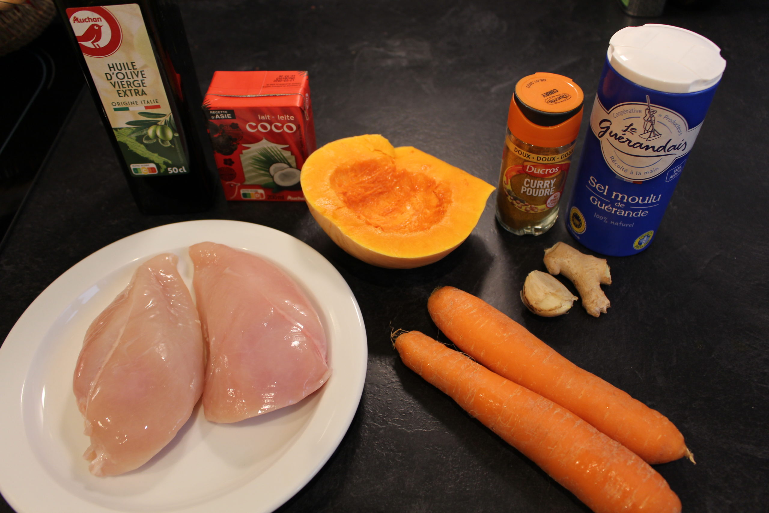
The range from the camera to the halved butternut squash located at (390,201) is 531 millimetres.
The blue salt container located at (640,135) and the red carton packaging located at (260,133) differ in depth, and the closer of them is the blue salt container.
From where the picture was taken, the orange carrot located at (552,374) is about 445 millimetres away.
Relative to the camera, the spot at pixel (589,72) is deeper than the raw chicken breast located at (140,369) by 287 millimetres.
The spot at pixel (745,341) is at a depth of 478 millimetres.
